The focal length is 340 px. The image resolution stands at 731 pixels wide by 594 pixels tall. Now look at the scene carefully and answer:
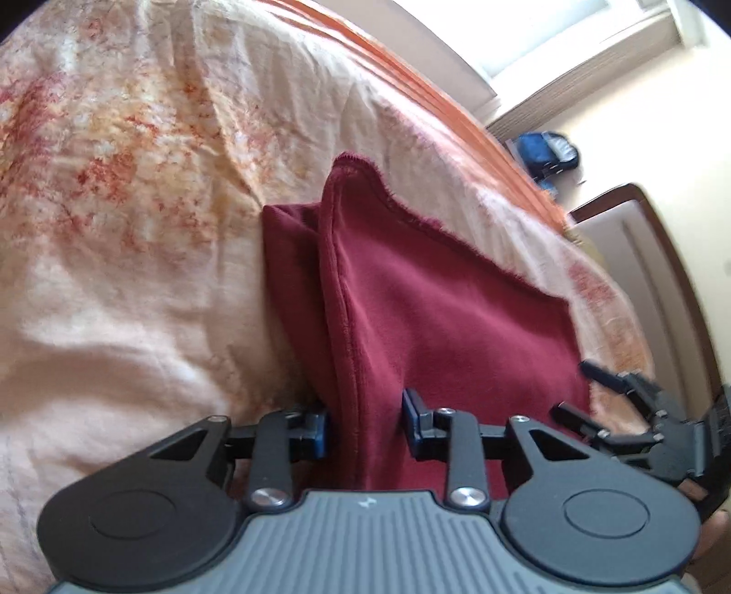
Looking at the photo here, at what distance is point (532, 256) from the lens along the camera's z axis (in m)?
0.51

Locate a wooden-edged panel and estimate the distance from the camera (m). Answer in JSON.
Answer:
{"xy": [640, 237], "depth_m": 1.376}

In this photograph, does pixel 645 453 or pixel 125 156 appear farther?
pixel 645 453

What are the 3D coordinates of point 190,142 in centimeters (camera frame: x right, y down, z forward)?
(-8.3, -8.2, 12.6)

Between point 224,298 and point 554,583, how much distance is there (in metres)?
0.14

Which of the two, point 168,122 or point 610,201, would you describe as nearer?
point 168,122

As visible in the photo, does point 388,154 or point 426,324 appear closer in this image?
point 426,324

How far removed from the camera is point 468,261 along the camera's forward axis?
25.6 cm

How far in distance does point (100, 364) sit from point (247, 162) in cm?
11.8

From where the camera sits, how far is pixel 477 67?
2.08 meters

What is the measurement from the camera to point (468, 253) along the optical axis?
10.00 inches

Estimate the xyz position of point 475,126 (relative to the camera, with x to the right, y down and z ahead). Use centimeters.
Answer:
(40.1, -73.0, 109.4)

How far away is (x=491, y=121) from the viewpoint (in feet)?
7.11

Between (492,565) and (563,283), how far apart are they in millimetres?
664

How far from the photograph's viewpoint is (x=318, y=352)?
0.13 m

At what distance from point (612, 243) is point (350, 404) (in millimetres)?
1966

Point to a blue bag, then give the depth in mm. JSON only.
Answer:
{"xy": [543, 151], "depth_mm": 1863}

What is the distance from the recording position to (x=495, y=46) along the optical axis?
2.08 meters

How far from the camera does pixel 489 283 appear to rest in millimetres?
273

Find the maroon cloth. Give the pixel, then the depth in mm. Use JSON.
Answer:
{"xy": [434, 310], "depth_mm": 196}
